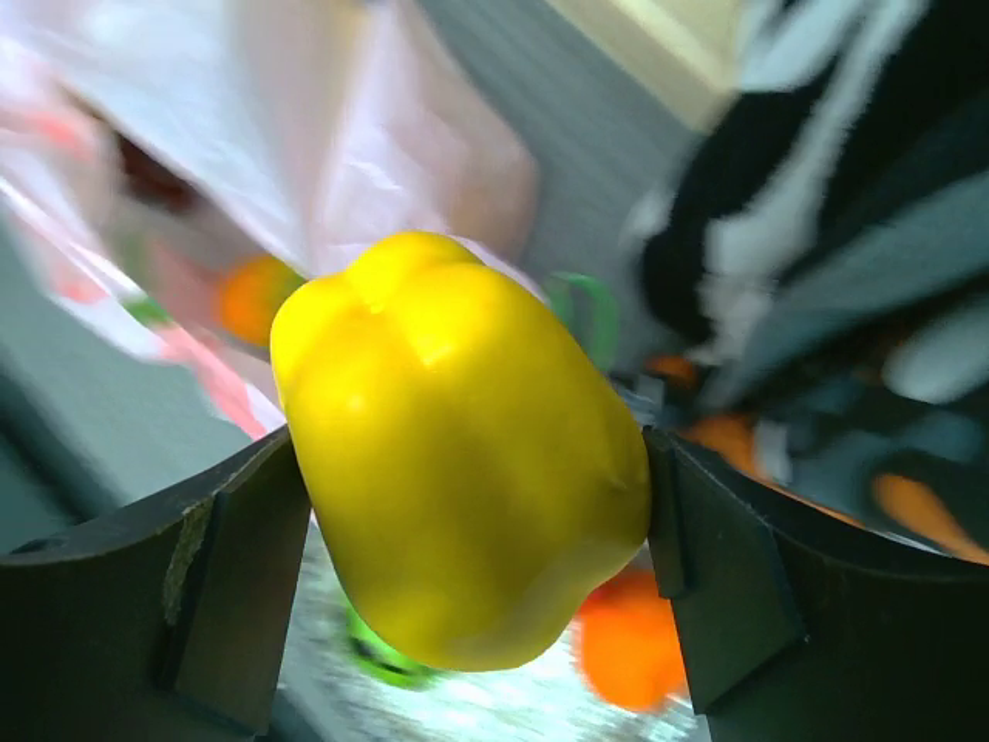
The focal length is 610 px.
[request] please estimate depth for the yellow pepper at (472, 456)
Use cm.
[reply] 10.6 centimetres
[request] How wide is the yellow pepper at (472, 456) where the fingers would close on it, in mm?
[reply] 63 millimetres
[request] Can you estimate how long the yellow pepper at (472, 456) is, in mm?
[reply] 90 millimetres
